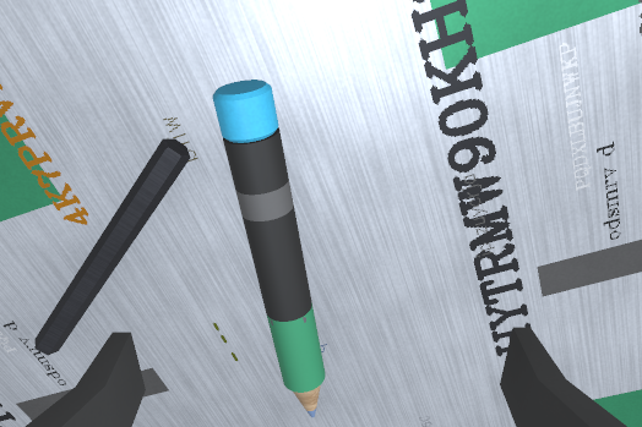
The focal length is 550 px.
Looking down the gripper's axis, how far ahead of the tips is the driver bit? Tell me briefly.
The driver bit is 2.1 cm ahead.
How far ahead, along the approach direction, is the marker from the gripper fingers? Tell me briefly.
1.2 cm in the pointing direction.
What's the sideways correction so the jaws line up with the driver bit? Tell me briefly.
Best guess: 5.5 cm to the left.
Along the direction of approach, how far does pixel (x=453, y=34) lie ahead of the tips? Tell me briefly.
2.2 cm or so.
Sideways adjustment for the marker? Tell me briefly.
Maybe 1.2 cm to the left.
